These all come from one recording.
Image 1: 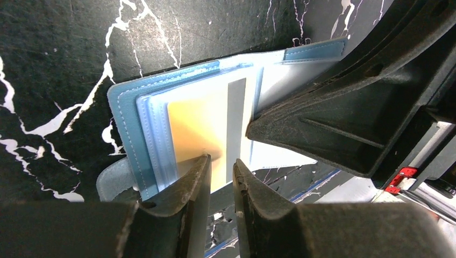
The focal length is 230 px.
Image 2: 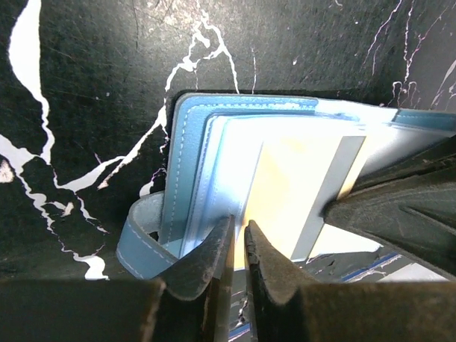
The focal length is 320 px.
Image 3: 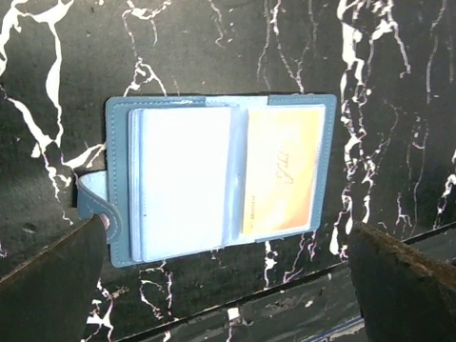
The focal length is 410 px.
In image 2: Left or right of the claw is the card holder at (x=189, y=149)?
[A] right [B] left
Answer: [B]
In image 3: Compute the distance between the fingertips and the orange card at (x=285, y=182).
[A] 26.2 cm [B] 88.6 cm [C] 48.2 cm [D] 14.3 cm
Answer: [D]
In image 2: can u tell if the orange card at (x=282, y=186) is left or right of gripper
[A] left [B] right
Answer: [B]
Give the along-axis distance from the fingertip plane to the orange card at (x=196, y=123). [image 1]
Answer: 0.8 cm.
